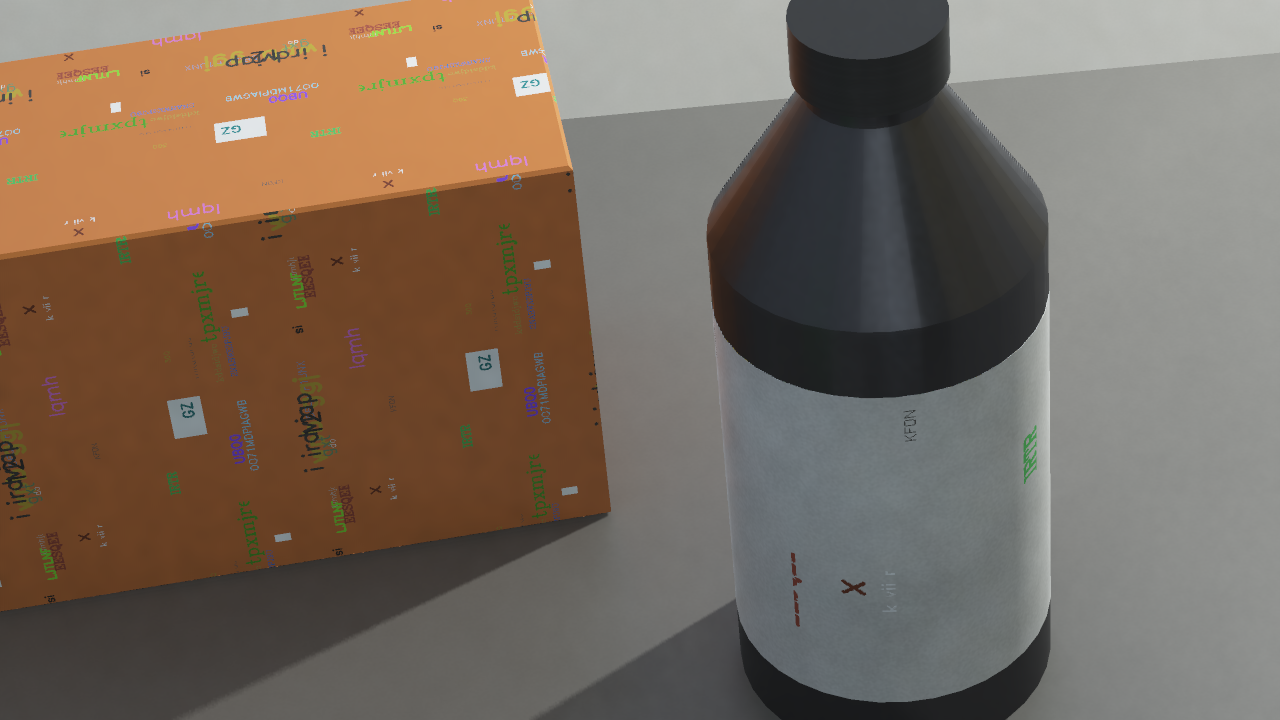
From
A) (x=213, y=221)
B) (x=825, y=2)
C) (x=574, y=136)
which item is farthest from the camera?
(x=574, y=136)

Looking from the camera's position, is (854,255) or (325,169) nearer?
(854,255)

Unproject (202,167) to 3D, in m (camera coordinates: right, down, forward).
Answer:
(-0.091, -0.040, 0.744)

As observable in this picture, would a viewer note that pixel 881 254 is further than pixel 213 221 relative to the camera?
No

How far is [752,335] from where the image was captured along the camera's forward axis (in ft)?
2.22

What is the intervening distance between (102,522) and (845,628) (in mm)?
171

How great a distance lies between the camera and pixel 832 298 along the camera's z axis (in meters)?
0.66

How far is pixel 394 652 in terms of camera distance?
2.518 feet

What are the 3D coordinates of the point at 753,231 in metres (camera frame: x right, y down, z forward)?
(0.021, -0.024, 0.671)

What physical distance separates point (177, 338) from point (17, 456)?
46mm

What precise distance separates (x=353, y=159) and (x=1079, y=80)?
0.24 metres

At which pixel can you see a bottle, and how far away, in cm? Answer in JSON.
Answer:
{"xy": [884, 384], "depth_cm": 66.9}

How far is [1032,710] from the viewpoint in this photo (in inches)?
29.11

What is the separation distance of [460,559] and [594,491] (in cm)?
3.3

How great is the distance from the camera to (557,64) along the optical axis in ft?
3.80

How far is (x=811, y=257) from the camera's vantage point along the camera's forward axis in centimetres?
66.2

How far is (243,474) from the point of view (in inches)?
30.39

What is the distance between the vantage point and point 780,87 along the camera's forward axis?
1168 millimetres
